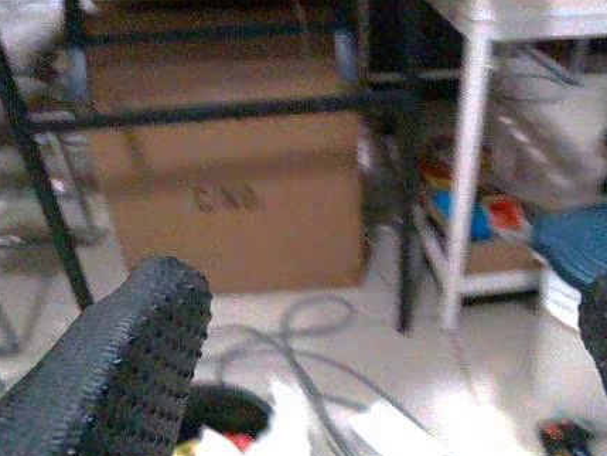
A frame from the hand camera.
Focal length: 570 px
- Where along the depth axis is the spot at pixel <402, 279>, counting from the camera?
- Approximately 1060 mm.
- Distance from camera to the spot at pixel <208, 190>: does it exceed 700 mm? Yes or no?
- Yes.
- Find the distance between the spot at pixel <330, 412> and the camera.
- Approximately 987 mm.
